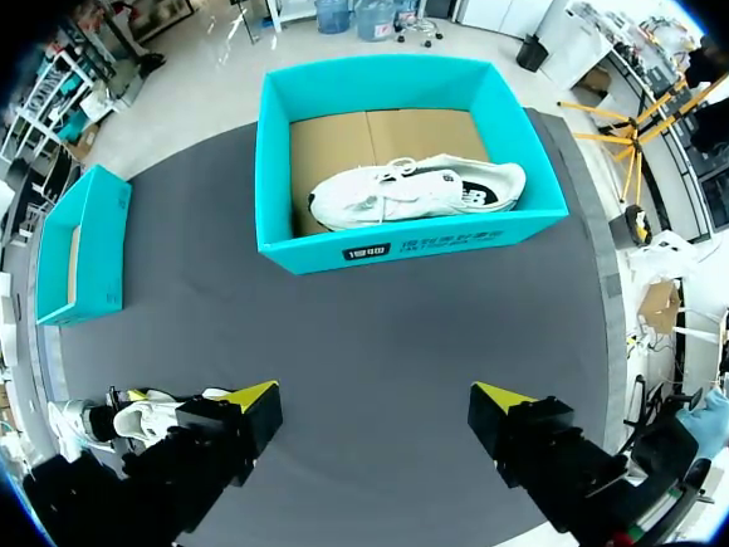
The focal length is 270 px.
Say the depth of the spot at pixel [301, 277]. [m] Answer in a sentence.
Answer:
From where the picture was taken, the spot at pixel [301, 277] is about 0.386 metres away.
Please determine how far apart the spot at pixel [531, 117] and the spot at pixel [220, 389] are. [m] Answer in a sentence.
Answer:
A straight line from the spot at pixel [531, 117] to the spot at pixel [220, 389] would be 0.838 metres long.
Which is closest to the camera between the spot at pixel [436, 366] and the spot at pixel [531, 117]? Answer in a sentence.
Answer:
In this photo, of the spot at pixel [436, 366] and the spot at pixel [531, 117], the one closer to the camera is the spot at pixel [436, 366].
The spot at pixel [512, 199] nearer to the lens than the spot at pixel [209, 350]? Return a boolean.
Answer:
true
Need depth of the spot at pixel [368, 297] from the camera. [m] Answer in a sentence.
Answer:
The distance from the camera to the spot at pixel [368, 297] is 0.381 metres.
